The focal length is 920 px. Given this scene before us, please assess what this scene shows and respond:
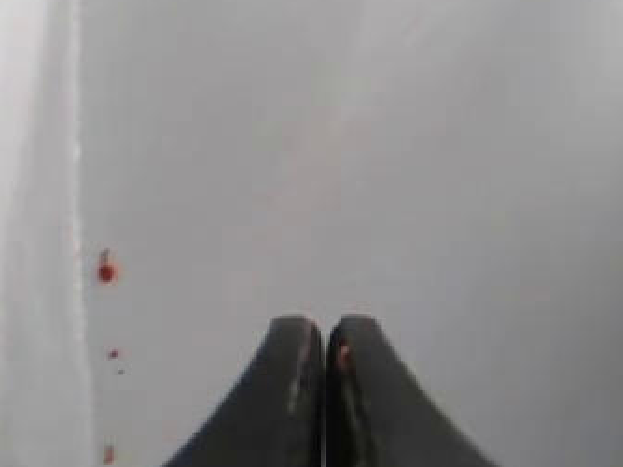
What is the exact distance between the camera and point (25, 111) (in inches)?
23.57

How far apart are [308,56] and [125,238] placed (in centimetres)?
17.7

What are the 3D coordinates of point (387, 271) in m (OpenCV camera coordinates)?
(0.054, 0.027, 0.656)

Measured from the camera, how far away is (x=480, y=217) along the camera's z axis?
655 mm

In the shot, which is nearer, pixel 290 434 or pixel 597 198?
pixel 290 434

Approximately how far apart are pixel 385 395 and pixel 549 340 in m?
0.609

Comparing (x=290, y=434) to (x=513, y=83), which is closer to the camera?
(x=290, y=434)

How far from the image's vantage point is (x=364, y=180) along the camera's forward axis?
641 mm

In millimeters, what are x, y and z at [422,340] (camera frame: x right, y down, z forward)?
(80, 77, 668)

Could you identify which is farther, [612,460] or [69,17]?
[612,460]

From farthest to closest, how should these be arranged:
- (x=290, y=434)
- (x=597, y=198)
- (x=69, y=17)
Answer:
(x=597, y=198) > (x=69, y=17) > (x=290, y=434)

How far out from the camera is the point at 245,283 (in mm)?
653

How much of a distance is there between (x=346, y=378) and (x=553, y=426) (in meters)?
0.628

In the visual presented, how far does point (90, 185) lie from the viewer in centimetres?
62.5

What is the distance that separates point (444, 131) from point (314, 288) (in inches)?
5.67

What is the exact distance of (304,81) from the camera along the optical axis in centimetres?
62.0

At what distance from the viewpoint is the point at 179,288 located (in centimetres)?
65.0

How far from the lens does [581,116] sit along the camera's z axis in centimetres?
65.1

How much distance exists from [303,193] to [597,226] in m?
0.216

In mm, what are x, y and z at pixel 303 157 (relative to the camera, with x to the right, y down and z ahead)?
(-6, -52, 634)

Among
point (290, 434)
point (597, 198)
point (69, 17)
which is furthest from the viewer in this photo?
point (597, 198)

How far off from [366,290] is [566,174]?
165 mm

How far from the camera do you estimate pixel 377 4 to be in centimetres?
61.4
